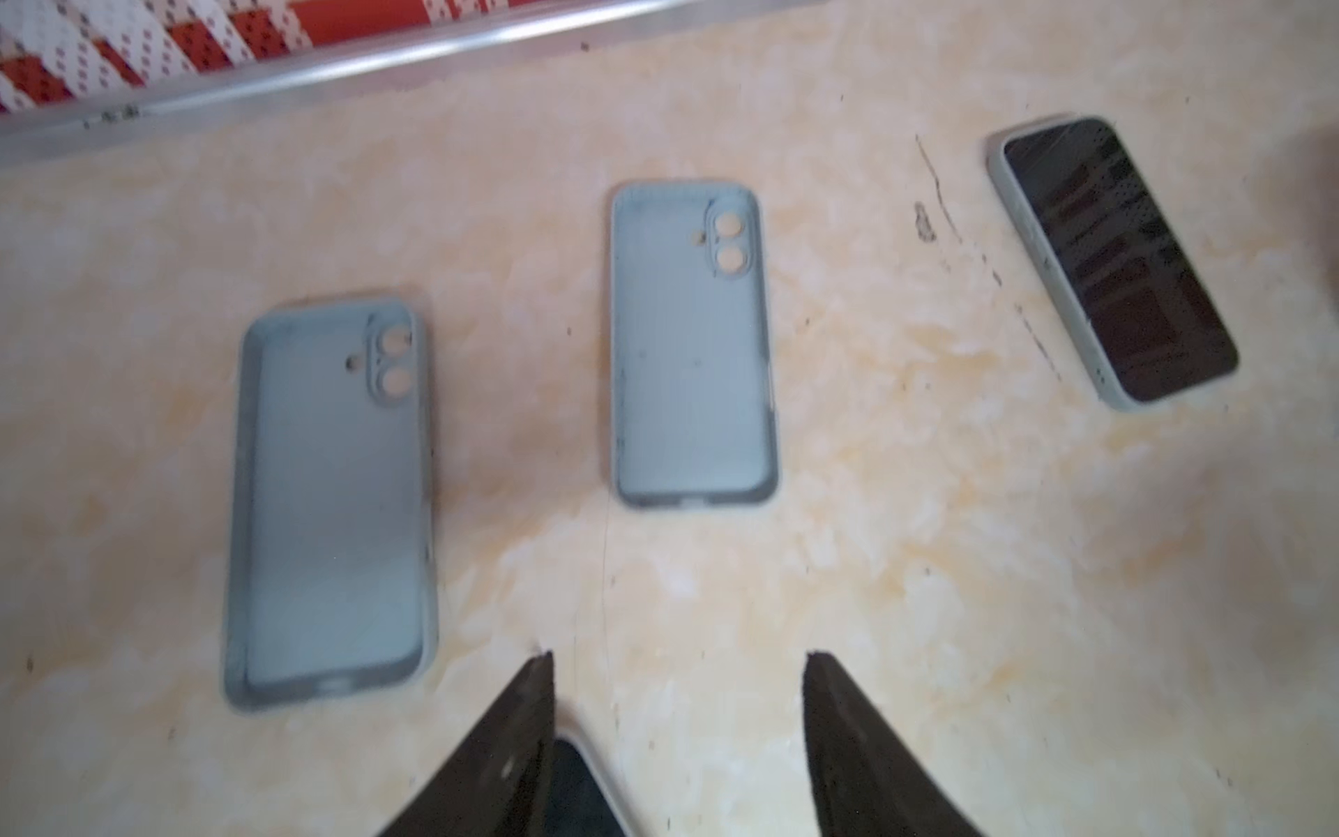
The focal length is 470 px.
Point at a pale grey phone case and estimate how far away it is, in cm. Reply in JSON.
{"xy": [332, 577], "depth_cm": 18.9}
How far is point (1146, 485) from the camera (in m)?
0.23
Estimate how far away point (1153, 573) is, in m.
0.22
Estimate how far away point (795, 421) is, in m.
0.22
